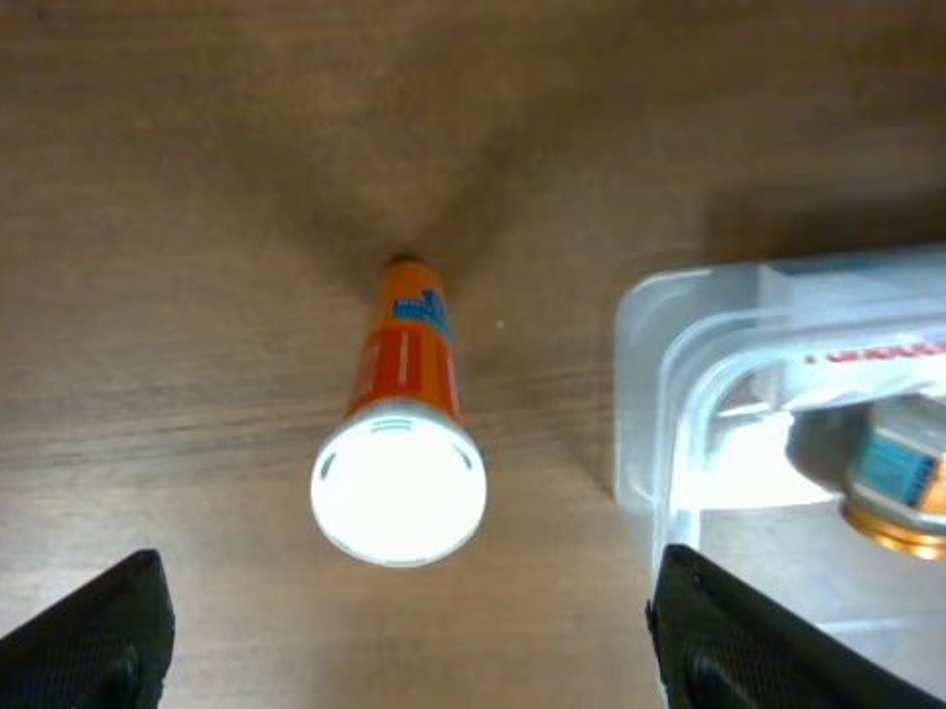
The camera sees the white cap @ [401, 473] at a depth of 13 cm.
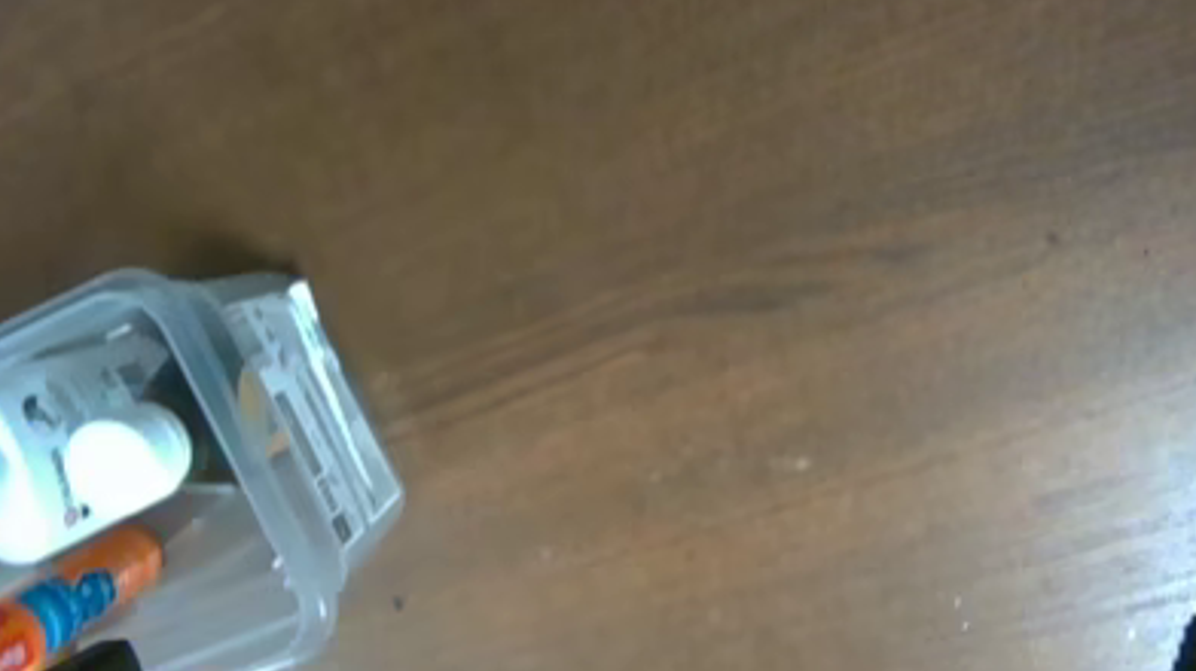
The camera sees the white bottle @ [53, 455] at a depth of 31 cm.
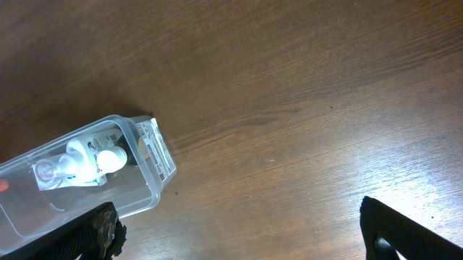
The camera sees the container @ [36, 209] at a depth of 48 cm.
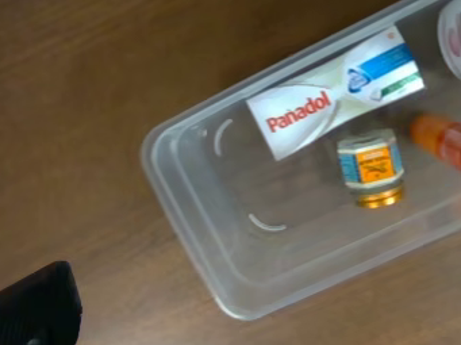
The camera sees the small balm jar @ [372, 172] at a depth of 31 cm.
